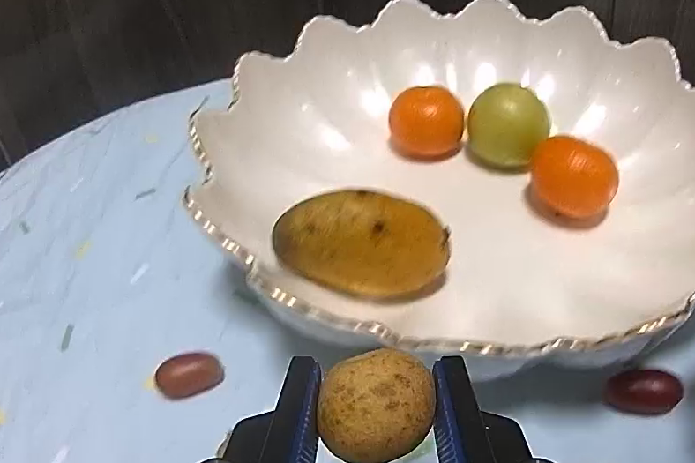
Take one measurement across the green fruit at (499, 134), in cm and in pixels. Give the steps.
Actual size ≈ 4.8 cm
Edge pixels: (481, 161), (530, 90)
Size in the image = √((530 − 481)² + (161 − 90)²) = 86 px
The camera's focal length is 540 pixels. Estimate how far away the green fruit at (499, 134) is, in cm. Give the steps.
Depth = focal length × actual size ÷ size in the image = 540 × 4.8 ÷ 86 = 30.1 cm
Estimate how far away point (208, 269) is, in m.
0.28
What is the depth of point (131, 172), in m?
0.34
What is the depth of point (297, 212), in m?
0.22
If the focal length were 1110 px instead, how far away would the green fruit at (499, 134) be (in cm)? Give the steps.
Depth = focal length × actual size ÷ size in the image = 1110 × 4.8 ÷ 86 = 62.0 cm
